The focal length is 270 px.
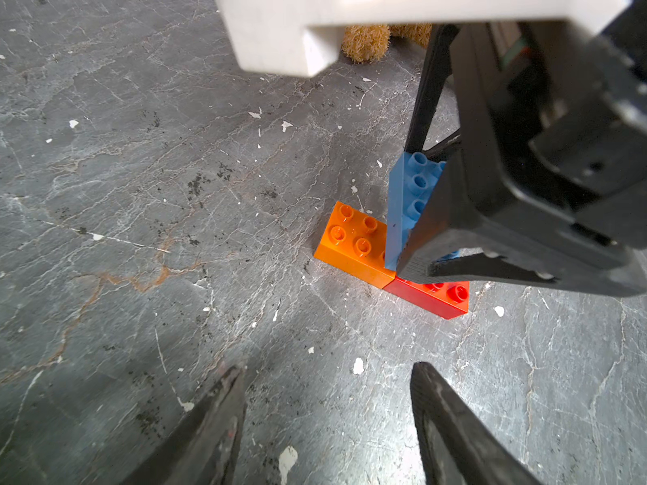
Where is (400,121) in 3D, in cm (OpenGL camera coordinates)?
(7.5, 11.1, -25.8)

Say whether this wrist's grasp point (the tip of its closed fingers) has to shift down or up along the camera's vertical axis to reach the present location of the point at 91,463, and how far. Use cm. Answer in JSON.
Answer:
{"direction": "down", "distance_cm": 3.5}

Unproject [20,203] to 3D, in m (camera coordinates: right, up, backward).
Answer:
(-0.158, 0.019, -0.145)

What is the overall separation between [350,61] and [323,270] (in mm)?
225

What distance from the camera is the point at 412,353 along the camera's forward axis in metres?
0.163

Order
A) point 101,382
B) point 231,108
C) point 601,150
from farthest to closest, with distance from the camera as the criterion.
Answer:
point 231,108
point 101,382
point 601,150

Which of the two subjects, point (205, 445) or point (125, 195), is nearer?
point (205, 445)

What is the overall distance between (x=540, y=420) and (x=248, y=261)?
0.646ft

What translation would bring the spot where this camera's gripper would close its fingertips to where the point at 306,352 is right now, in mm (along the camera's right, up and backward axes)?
(-11, -9, -52)

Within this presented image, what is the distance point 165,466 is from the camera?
6.4 centimetres

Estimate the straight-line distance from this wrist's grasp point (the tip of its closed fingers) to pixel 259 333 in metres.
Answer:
0.062

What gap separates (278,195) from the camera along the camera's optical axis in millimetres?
187

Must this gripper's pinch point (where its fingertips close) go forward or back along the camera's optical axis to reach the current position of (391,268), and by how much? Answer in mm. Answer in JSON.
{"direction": "forward", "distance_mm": 47}

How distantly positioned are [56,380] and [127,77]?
18.7 centimetres

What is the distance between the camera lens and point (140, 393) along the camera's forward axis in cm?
12.5

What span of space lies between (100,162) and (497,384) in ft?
0.894

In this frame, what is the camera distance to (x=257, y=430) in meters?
0.130

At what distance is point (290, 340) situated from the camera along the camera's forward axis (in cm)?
14.9

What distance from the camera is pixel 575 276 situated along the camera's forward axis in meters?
0.075

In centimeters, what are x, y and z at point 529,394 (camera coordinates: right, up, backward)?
(12.8, -8.8, -17.0)

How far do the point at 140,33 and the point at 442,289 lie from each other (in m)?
0.296

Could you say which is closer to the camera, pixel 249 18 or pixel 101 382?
pixel 249 18

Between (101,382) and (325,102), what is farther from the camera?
(325,102)

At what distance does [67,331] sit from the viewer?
0.128 meters

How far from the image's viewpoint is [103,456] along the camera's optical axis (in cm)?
11.4

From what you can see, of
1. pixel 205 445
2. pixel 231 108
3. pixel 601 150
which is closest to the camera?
pixel 601 150

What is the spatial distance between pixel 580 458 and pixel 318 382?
163mm
